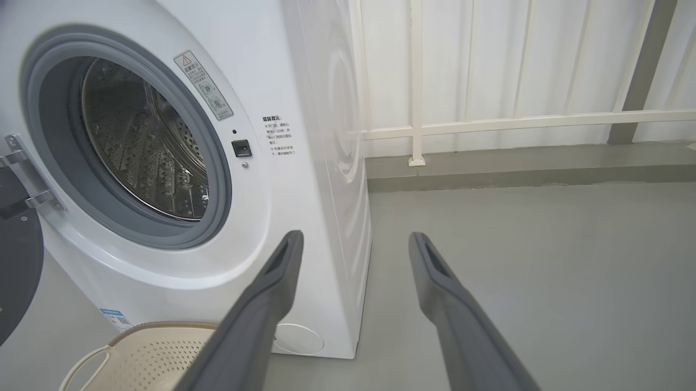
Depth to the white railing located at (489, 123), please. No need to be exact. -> 103 centimeters
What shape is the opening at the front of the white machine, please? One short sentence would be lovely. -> The opening is round.
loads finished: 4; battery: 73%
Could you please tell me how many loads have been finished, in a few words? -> 4 loads
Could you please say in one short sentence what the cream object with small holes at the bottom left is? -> It is a basket with a handle.
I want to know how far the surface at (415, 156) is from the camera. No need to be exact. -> 114 centimeters
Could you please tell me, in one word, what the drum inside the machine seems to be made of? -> Metal
